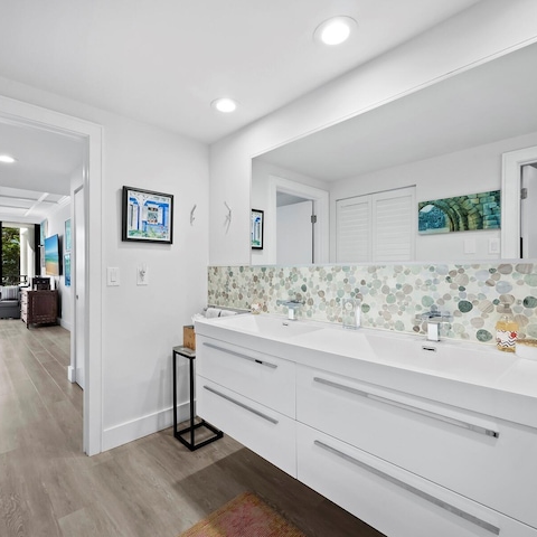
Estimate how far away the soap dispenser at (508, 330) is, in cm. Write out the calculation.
Edges: (506, 303), (506, 351)
True size: about 18.3 cm
Size in pixels = 351 - 303 = 48 px
Focal length: about 330 px
Depth = focal length * true size / size in pixels = 330 * 18.3 / 48 = 125.8 cm
